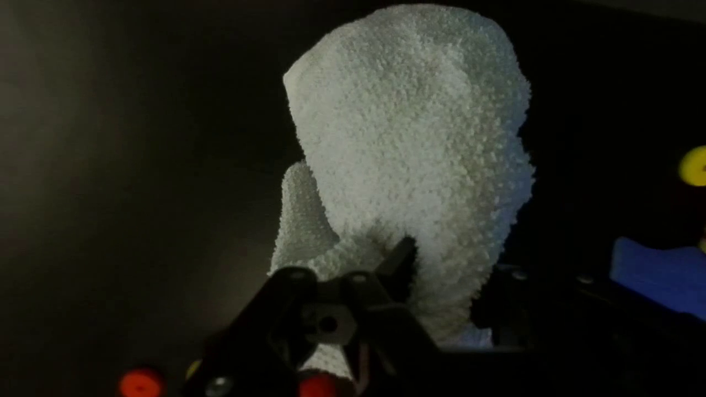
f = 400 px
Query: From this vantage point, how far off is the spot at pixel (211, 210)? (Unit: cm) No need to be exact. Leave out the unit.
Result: 34
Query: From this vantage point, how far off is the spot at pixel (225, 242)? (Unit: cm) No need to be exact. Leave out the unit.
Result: 35
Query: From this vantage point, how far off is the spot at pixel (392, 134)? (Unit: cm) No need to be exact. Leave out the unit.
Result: 16
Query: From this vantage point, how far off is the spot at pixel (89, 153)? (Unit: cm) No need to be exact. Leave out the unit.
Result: 31
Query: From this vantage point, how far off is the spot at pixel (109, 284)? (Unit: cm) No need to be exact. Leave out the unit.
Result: 36
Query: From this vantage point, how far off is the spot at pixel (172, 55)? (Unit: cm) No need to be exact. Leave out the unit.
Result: 29
